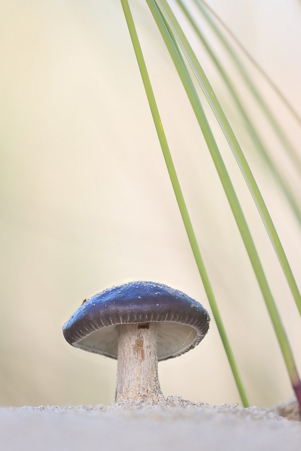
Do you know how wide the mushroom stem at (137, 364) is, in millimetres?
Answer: 7 millimetres.
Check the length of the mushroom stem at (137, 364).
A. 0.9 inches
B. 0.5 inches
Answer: B.
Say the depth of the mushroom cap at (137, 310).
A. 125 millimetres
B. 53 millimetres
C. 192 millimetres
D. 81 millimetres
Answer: D.
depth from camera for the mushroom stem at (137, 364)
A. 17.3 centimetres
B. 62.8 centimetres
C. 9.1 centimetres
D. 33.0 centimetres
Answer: C.
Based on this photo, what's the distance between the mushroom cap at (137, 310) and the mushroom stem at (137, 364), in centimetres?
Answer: 1.5 centimetres.
